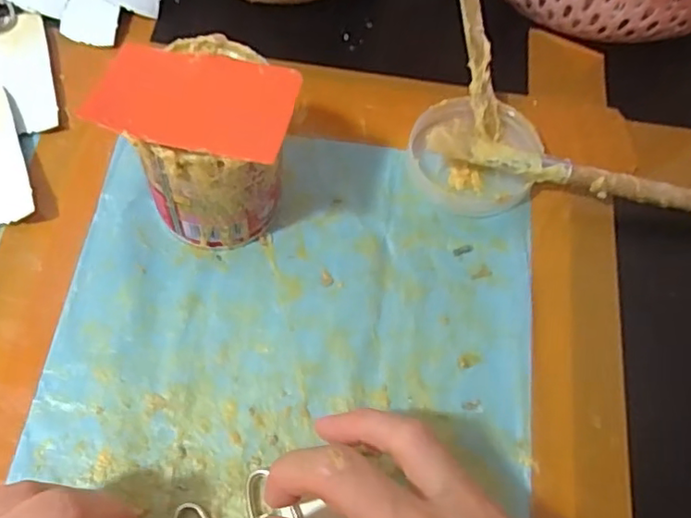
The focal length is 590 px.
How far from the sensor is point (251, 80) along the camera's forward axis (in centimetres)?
25.4

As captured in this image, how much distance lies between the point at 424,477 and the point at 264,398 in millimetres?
86

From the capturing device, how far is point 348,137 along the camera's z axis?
339 mm

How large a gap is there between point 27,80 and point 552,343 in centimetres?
31.3

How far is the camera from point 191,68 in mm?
256

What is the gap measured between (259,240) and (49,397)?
12.6 cm

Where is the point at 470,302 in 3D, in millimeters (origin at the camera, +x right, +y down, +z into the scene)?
(58, 23, 298)

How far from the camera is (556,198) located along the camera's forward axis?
33.0 centimetres

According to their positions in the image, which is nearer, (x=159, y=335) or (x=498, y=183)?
(x=159, y=335)

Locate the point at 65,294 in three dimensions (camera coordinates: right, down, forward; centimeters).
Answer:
(-13.9, 1.8, 27.7)

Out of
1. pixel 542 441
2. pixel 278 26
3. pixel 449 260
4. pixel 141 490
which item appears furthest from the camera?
pixel 278 26

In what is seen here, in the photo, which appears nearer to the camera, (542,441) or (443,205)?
(542,441)

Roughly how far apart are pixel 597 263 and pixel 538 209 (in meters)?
0.04

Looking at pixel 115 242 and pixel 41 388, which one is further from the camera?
pixel 115 242

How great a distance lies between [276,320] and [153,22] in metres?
0.21

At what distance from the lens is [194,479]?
0.24 meters

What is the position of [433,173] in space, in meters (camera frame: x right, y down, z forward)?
(0.043, -0.042, 0.328)

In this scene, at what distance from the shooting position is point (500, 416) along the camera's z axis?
270mm

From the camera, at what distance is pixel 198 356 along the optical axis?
0.27m

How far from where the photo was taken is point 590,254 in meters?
0.31

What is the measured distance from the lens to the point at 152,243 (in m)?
0.29

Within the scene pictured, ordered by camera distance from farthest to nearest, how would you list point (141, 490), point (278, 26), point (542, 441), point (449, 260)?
point (278, 26), point (449, 260), point (542, 441), point (141, 490)

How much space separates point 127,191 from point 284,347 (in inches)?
4.77
